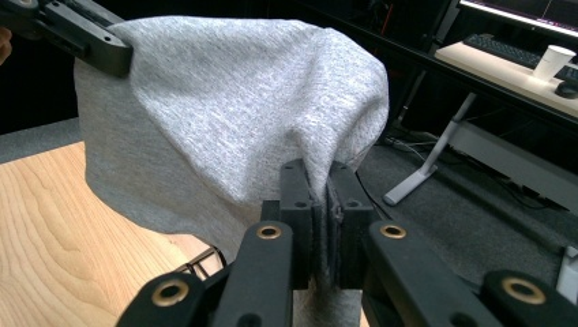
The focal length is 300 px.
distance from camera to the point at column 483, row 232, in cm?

The camera is 144 cm from the point at column 483, row 232.

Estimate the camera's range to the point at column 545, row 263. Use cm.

About 136 cm.

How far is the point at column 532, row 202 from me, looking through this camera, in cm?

That's 168 cm.

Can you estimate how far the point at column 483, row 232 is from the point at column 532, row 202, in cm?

They're about 51 cm apart.

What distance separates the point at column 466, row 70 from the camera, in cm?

Depth: 95 cm.

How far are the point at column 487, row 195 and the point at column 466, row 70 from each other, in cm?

Close to 102 cm.

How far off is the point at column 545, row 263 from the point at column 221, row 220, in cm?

It's about 176 cm.

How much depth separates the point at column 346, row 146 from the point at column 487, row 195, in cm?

About 155 cm further away.

